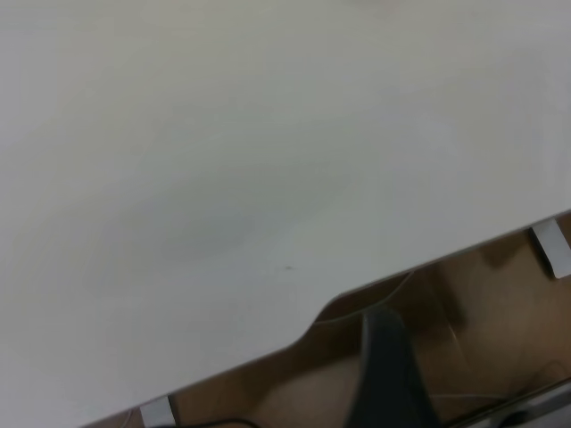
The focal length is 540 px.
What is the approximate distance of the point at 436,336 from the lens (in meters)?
1.29

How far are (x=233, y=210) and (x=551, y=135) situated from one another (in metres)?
0.30

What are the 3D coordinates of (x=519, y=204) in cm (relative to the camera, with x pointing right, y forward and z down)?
(19.9, 48.1, -1.4)

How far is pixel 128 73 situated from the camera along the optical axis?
51.3 cm

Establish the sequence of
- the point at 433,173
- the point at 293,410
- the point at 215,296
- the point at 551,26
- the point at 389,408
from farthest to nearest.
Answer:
the point at 293,410 > the point at 551,26 > the point at 433,173 > the point at 215,296 > the point at 389,408

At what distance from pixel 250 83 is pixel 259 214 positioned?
129 millimetres

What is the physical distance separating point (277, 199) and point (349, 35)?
0.18 m

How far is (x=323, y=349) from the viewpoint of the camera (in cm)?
121.4

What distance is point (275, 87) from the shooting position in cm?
51.1

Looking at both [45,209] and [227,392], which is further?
[227,392]

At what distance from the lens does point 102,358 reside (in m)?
0.44

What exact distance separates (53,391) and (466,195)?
1.232ft

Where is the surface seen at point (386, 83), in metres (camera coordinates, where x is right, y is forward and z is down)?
(0.089, 0.514, -0.129)

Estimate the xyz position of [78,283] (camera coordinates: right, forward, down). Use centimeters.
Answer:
(-17.5, 45.4, 5.2)

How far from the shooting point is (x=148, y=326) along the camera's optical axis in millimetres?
444

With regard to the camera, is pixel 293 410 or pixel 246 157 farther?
pixel 293 410

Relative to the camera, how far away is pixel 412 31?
0.53 m

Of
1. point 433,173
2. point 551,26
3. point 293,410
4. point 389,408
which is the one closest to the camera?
point 389,408

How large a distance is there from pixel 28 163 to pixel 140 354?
0.20m

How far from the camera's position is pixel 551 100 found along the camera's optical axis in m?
0.51

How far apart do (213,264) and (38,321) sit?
14.6cm

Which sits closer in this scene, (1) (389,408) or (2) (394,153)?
(1) (389,408)

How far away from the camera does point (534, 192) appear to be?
0.48m
